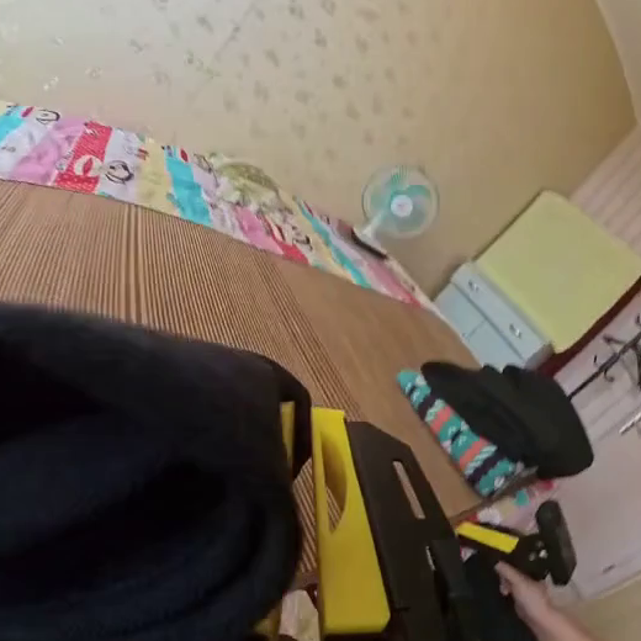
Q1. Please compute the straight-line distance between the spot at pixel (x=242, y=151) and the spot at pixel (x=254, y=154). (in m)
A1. About 0.06 m.

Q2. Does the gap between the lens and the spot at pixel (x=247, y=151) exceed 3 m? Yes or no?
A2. No.

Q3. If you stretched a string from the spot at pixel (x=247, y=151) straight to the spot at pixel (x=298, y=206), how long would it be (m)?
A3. About 0.38 m.

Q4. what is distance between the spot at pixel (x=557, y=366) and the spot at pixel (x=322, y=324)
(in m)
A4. About 2.41 m.

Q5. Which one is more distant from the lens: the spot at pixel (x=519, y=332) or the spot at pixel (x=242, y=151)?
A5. The spot at pixel (x=519, y=332).

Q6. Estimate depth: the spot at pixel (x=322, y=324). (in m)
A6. About 0.88 m.

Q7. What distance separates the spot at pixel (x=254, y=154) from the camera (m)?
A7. About 1.66 m.

